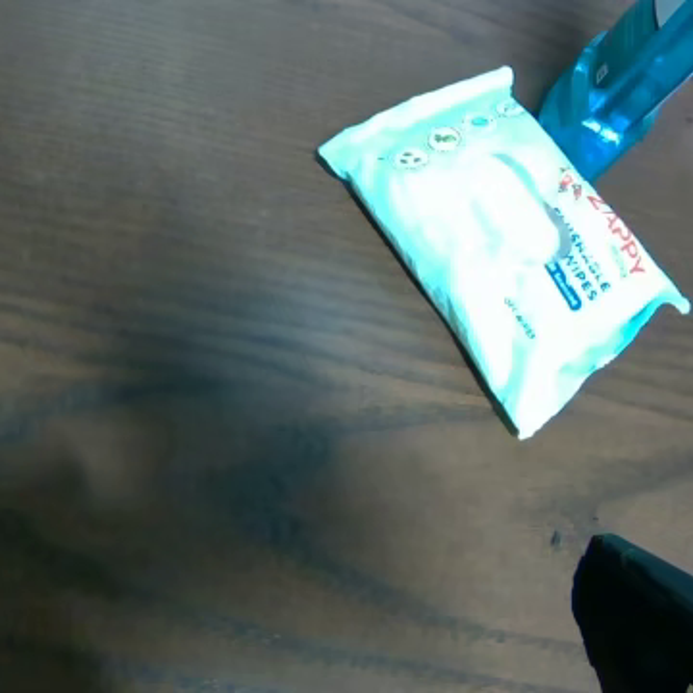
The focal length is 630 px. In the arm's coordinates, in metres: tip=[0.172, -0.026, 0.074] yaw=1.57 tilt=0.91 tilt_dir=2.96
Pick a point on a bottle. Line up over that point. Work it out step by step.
Bottle: at (670, 35)
Going straight down, the gripper lands at: (193, 597)
Offset right in the image ≈ 0.146 m
Offset up in the image ≈ 0.180 m
Image right, in the arm's axes = (cos(yaw), sin(yaw)) = (cos(1.57), sin(1.57)) = (0.001, 1.000)
Image up, in the arm's axes = (-sin(yaw), cos(yaw)) = (-1.000, 0.001)
Move = offset right · image right + offset up · image up = 0.146 · (0.001, 1.000) + 0.180 · (-1.000, 0.001) = (-0.180, 0.146) m
Goal = tip + move = (0.172, -0.026) + (-0.180, 0.146) = (-0.008, 0.120) m
Distance to move = √((-0.180)² + 0.146²) = 0.232 m
Lined up already (within 0.02 m)? 0.232 ≥ 0.02, so no
